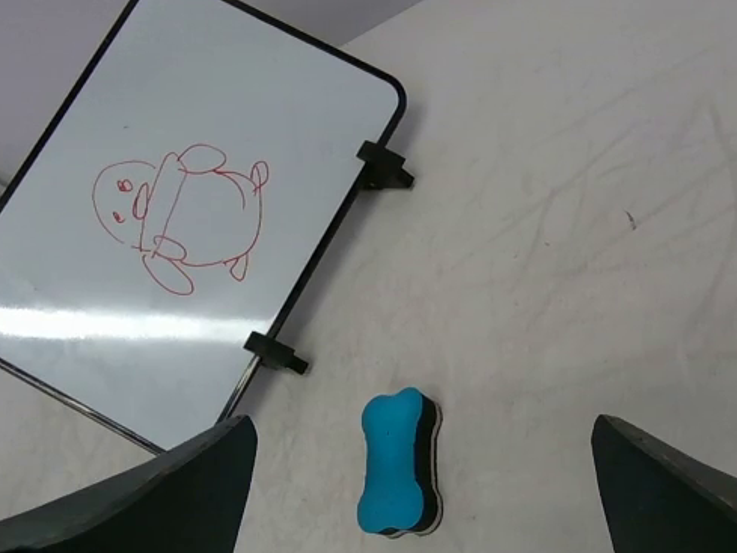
### If a tool must reach the reddish doodle from the side not facing the blue eraser, is that right or left, from the camera's view?
left

### A cursor meant for the reddish doodle was placed on the blue eraser by mistake. Which direction, as seen in this photo, corrects it: left or right?
left

